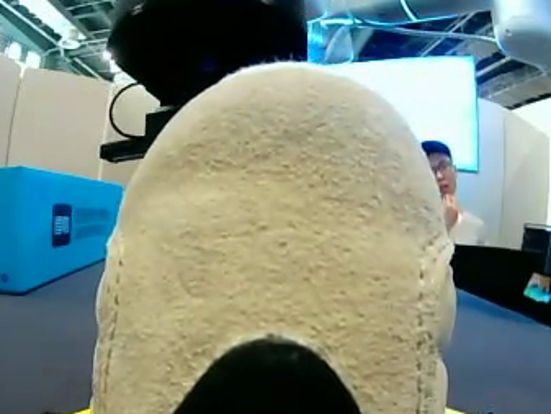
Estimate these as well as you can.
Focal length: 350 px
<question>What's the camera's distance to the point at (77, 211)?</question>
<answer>about 452 mm</answer>
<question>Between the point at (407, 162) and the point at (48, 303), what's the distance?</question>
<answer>about 351 mm</answer>
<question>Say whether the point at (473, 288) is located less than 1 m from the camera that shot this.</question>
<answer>yes</answer>
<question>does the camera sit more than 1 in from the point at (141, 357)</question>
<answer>yes</answer>
